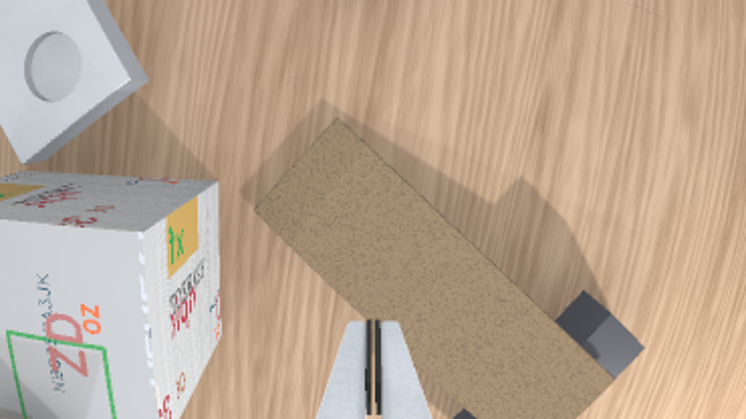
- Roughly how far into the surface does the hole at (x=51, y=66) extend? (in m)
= 0.007
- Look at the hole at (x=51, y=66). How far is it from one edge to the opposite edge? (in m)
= 0.035
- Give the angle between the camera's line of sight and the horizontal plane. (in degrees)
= 78
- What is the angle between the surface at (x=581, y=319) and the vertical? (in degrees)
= 0
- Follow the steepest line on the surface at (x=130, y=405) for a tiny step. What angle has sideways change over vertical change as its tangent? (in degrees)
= 90
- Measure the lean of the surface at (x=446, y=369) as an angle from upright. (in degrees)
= 78
